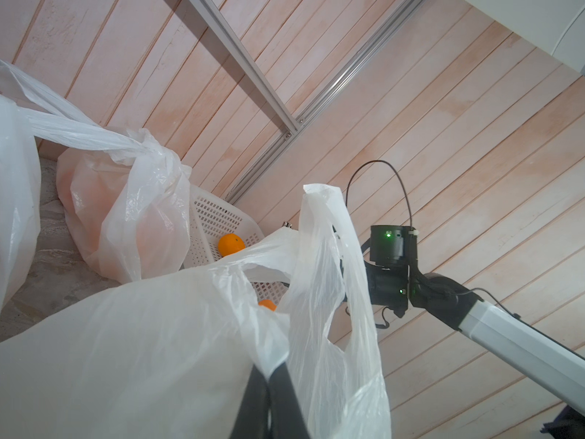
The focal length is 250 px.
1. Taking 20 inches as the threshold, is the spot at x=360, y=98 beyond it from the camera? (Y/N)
Y.
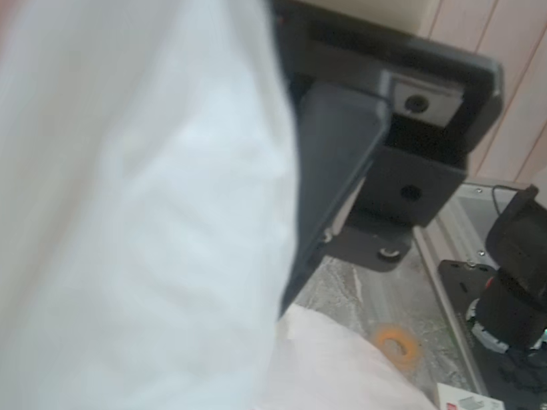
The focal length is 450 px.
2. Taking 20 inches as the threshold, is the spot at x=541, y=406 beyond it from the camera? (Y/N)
N.
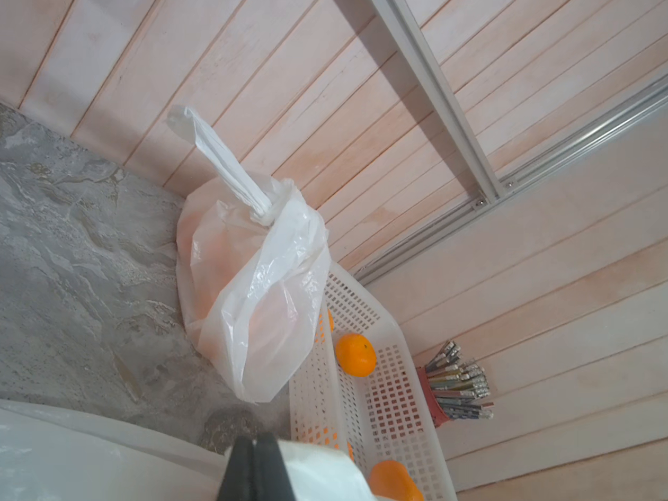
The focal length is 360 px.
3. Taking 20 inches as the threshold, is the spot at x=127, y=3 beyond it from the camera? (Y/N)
N.
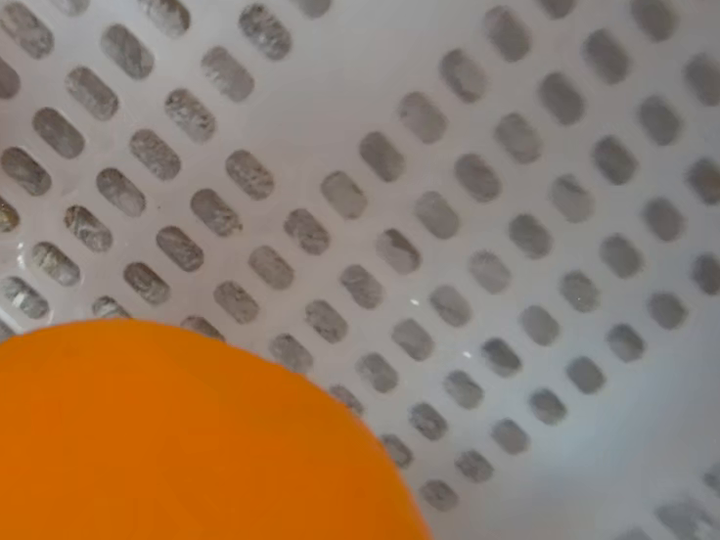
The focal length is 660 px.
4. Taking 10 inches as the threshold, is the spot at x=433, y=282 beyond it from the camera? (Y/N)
N.
